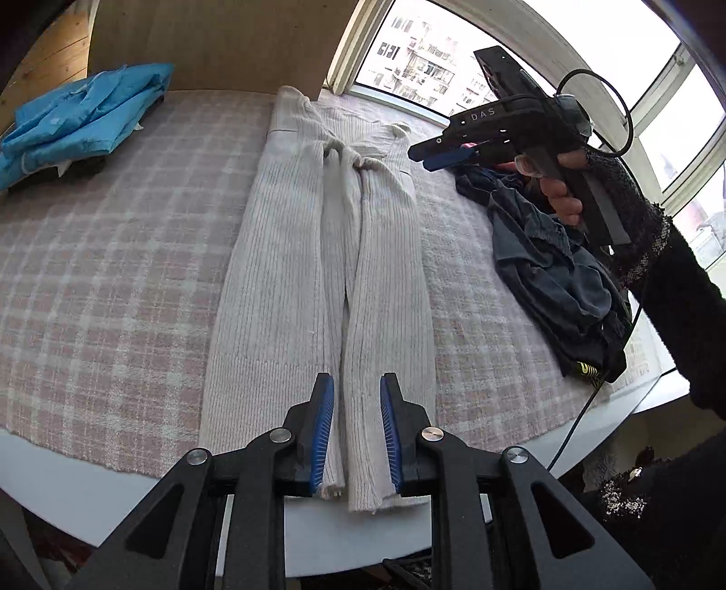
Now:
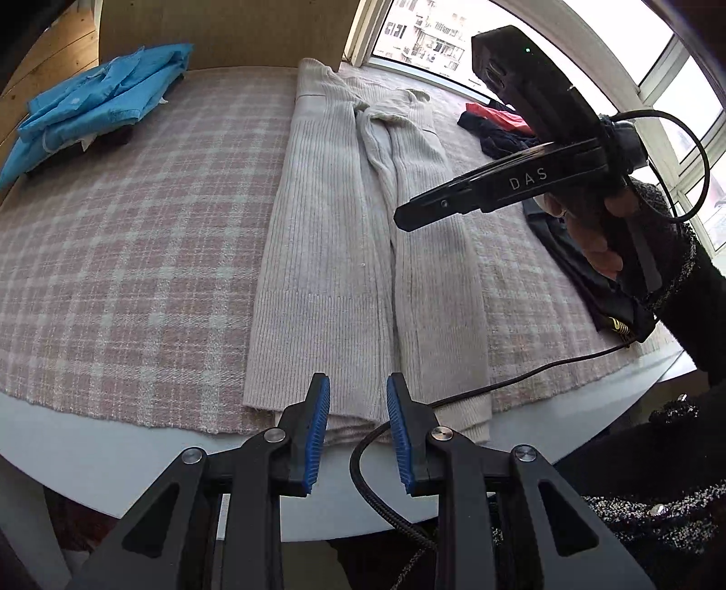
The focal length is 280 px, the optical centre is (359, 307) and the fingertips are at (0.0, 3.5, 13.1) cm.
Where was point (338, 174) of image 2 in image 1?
[297, 226]
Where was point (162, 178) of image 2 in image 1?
[129, 217]
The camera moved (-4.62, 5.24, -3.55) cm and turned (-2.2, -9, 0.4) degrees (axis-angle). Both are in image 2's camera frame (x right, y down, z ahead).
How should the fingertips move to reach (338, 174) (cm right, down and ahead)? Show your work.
Match in image 1: (297, 226)
Lens distortion: too large to triangulate
Estimated depth ≈ 22.2 cm
Right of the camera ≈ -1.8 cm
Down from the camera ≈ -11.5 cm
Offset = (right, down, depth) - fingertips = (-1.8, -11.5, 22.2) - (0.0, 3.5, 13.1) = (-1.8, -15.0, 9.1) cm
If I closed now, would that point be between the fingertips? no
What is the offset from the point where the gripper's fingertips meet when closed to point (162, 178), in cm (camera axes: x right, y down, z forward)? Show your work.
Match in image 1: (129, 217)
Lens distortion: too large to triangulate
Estimated depth ≈ 19.4 cm
Right of the camera ≈ -18.5 cm
Down from the camera ≈ -12.2 cm
Offset = (right, down, depth) - fingertips = (-18.5, -12.2, 19.4) - (0.0, 3.5, 13.1) = (-18.5, -15.7, 6.3) cm
If I closed now, would that point be between the fingertips? no
